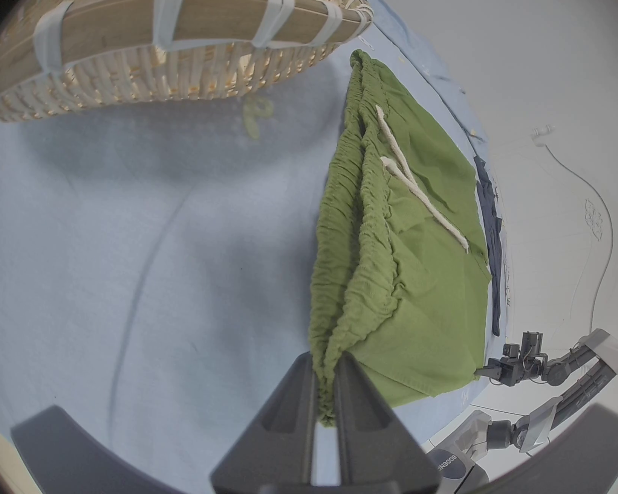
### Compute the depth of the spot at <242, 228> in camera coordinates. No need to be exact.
Somewhere near 10 centimeters.

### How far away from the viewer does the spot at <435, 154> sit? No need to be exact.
19 centimeters from the camera.

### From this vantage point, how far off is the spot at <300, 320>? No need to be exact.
About 11 centimeters from the camera.

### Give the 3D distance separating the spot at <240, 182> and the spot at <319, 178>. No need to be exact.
My estimate is 6 centimeters.

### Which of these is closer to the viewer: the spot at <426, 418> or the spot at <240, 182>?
The spot at <240, 182>, it seems.

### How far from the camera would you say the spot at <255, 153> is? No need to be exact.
Depth: 11 centimeters.

